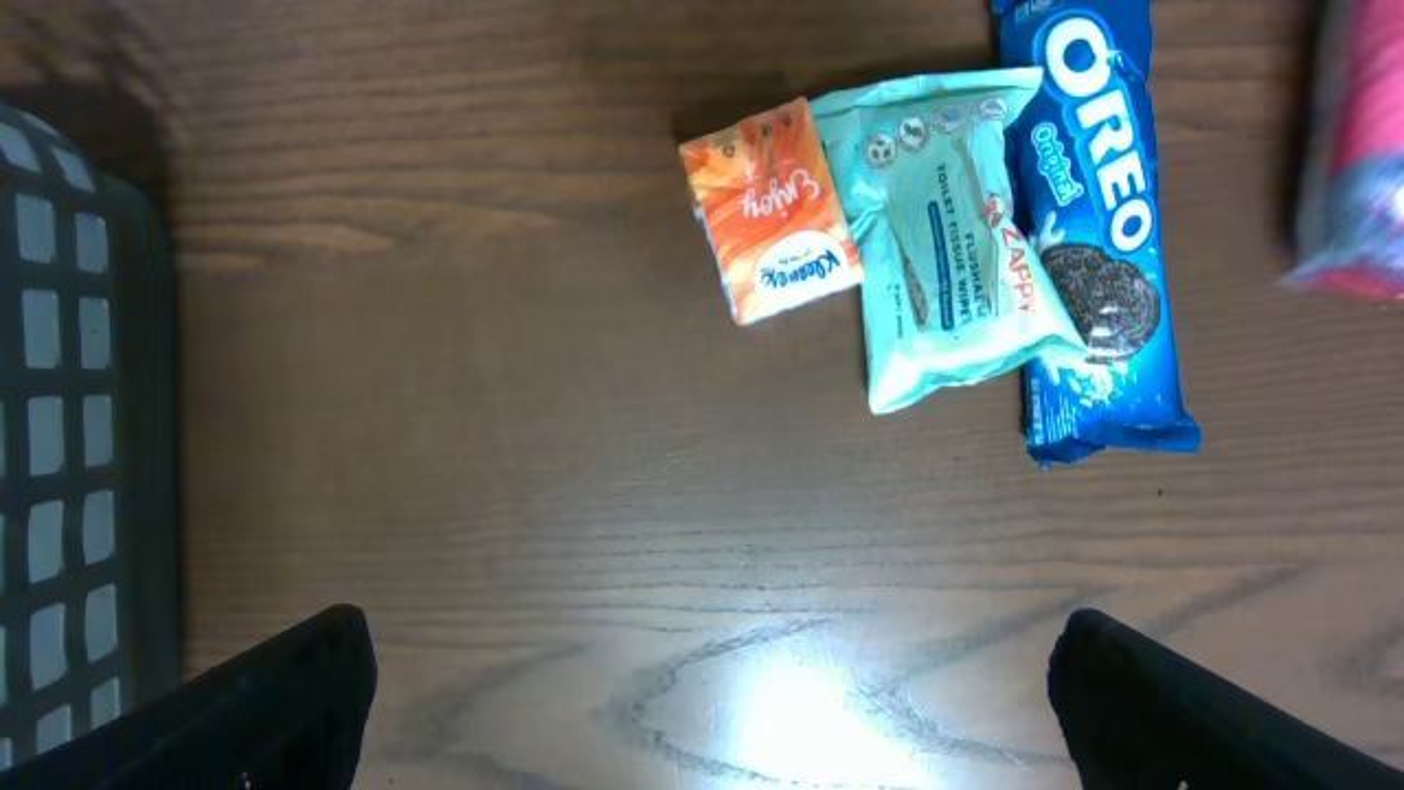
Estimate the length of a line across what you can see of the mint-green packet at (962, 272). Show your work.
Actual size ≈ 11.7 cm
Edges: (924, 76), (983, 380)
Size in the image = √((983 − 924)² + (380 − 76)²) = 310 px
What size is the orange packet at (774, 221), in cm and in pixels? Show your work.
Actual size ≈ 7.3 cm
Edges: (739, 122), (803, 302)
Size in the image = √((803 − 739)² + (302 − 122)²) = 191 px
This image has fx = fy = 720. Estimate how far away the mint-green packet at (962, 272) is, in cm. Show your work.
Depth = focal length × actual size ÷ size in the image = 720 × 11.7 ÷ 310 = 27.2 cm
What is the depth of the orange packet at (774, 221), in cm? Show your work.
Depth = focal length × actual size ÷ size in the image = 720 × 7.3 ÷ 191 = 27.5 cm
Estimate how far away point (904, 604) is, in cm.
30.2
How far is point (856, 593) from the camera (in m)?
0.303
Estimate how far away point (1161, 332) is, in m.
0.255
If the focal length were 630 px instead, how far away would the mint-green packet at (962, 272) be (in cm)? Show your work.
Depth = focal length × actual size ÷ size in the image = 630 × 11.7 ÷ 310 = 23.8 cm
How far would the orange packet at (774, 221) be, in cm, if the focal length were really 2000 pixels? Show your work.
Depth = focal length × actual size ÷ size in the image = 2000 × 7.3 ÷ 191 = 76.4 cm
